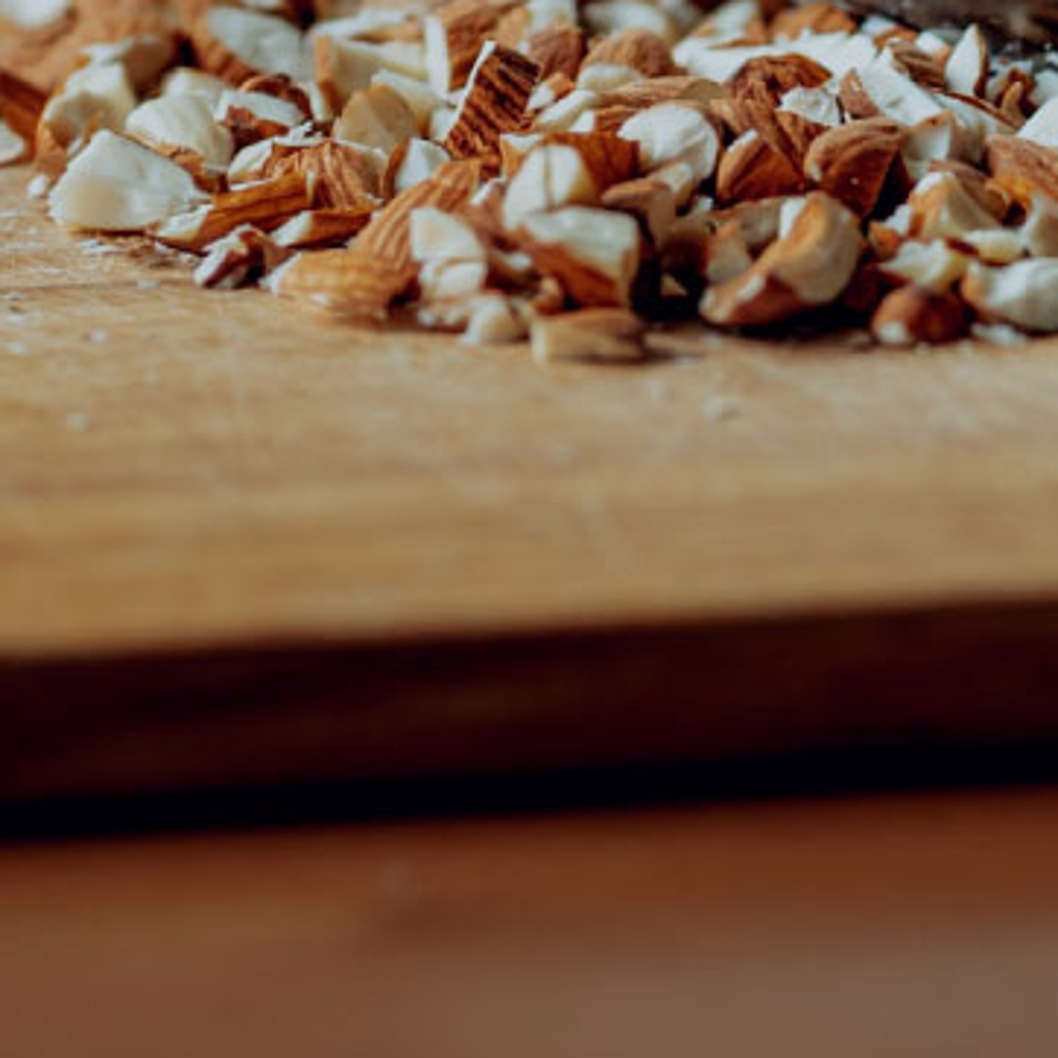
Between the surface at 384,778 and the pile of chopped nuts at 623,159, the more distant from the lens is the pile of chopped nuts at 623,159.
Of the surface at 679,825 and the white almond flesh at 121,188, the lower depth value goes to the surface at 679,825.
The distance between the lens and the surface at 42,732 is 33 cm.
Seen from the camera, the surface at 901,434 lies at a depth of 36 cm.
